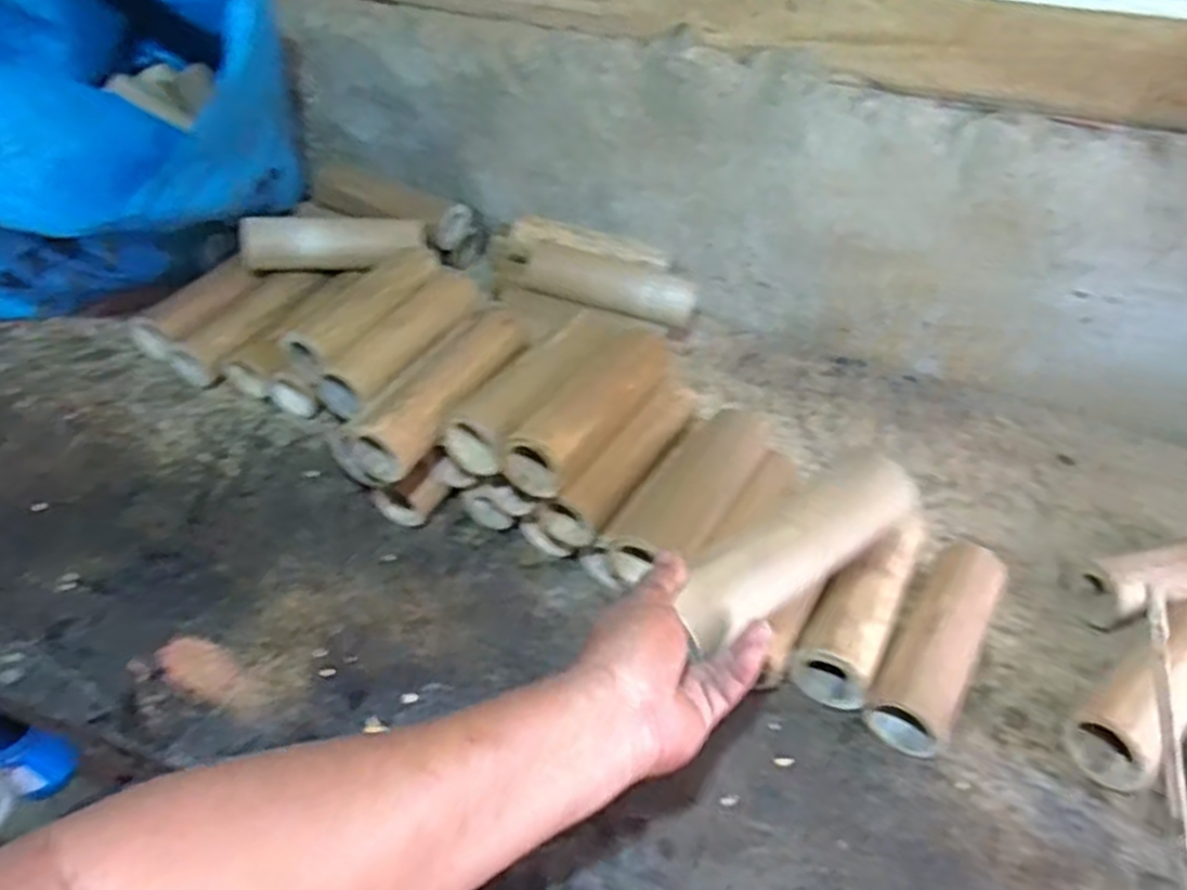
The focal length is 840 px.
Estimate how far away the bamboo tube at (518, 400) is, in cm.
69.9
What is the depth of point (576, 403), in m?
0.649
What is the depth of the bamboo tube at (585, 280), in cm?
91.3
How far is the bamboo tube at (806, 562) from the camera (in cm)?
53.1
